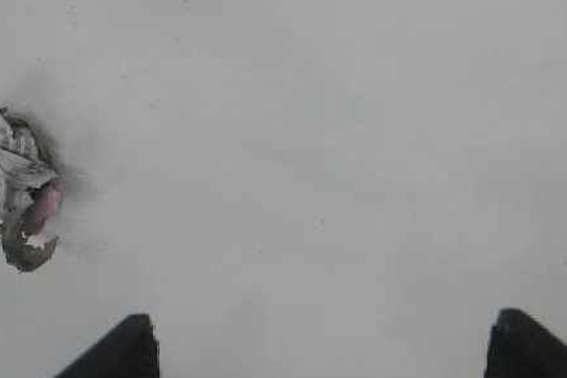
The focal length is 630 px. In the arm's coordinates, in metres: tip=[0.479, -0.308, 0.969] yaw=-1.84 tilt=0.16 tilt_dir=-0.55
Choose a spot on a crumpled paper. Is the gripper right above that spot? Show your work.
Crumpled paper: pixel (16, 188)
Spot straight below the gripper: (296, 147)
Error right in the image ≈ -0.120 m
Error up in the image ≈ -0.012 m
Image right, in the arm's axes = (cos(yaw), sin(yaw)) = (cos(-1.84), sin(-1.84)) = (-0.266, -0.964)
Image up, in the arm's axes = (-sin(yaw), cos(yaw)) = (0.964, -0.266)
Move = error right · image right + error up · image up = -0.120 · (-0.266, -0.964) + (-0.012) · (0.964, -0.266) = (0.020, 0.119) m
Goal = tip + move = (0.479, -0.308) + (0.020, 0.119) = (0.499, -0.189) m
Length of the move = √(0.020² + 0.119²) = 0.121 m
Lined up (within 0.02 m)? 0.121 ≥ 0.02, so no
